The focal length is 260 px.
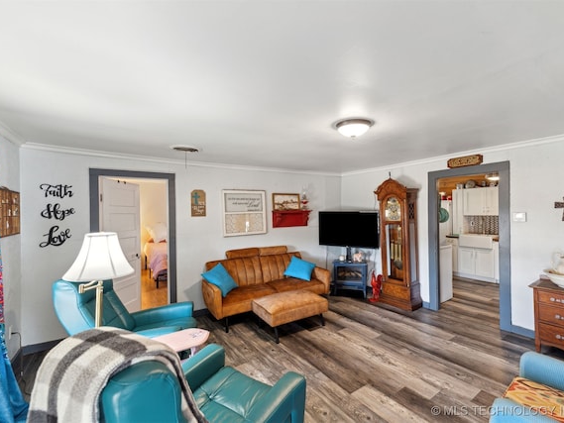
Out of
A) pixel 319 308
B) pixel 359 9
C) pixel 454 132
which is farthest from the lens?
pixel 319 308

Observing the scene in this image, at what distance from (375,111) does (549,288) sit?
8.48ft

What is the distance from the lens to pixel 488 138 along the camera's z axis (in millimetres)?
2780

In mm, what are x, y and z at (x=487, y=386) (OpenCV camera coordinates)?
(1795, 1532, 2201)

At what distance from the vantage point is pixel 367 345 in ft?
9.83

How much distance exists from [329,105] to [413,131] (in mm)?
1112

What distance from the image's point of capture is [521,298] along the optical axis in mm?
3035

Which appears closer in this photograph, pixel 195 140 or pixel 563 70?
pixel 563 70

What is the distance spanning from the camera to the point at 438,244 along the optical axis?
3.96 meters

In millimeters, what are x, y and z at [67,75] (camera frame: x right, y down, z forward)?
(-1185, -755, 1529)

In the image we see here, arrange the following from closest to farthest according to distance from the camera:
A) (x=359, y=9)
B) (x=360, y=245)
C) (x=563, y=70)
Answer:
(x=359, y=9) → (x=563, y=70) → (x=360, y=245)

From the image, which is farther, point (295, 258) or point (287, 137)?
point (295, 258)

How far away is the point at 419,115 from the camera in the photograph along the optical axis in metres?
2.09

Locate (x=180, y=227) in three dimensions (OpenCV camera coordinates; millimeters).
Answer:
(-1494, 237, 4006)

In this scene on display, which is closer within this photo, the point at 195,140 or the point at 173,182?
the point at 195,140

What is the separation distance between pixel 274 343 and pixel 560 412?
8.09 ft

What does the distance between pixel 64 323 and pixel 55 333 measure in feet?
4.76

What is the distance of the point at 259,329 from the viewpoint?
3528mm

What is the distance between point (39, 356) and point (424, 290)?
503cm

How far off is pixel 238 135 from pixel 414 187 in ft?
9.81

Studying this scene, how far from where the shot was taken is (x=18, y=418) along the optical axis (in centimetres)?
189

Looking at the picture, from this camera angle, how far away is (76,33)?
1168 mm

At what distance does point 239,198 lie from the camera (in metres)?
4.51
